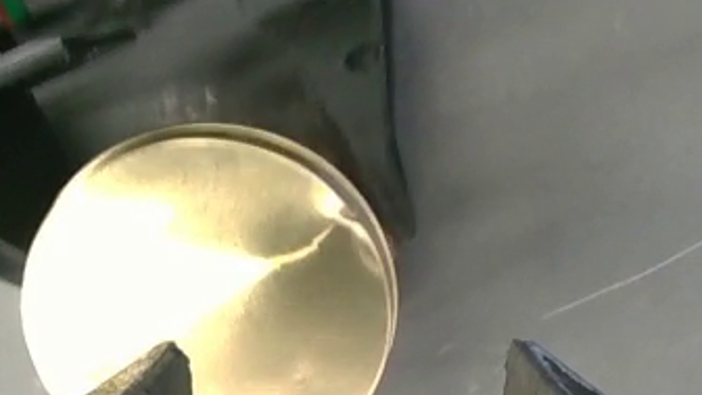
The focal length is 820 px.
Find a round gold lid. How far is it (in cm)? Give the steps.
Position in the image: (216, 239)
Opposite edges: (58, 202), (373, 391)
Apparent span = sqrt((373 - 58)^2 + (391 - 202)^2) = 367 px
Actual span ≈ 8.2 cm
Distance from the camera = focal length * actual span / apparent span = 820 * 8.2 / 367 = 18.3 cm
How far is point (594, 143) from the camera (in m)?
0.236
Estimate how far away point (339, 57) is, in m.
0.165
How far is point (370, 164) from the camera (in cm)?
20.1
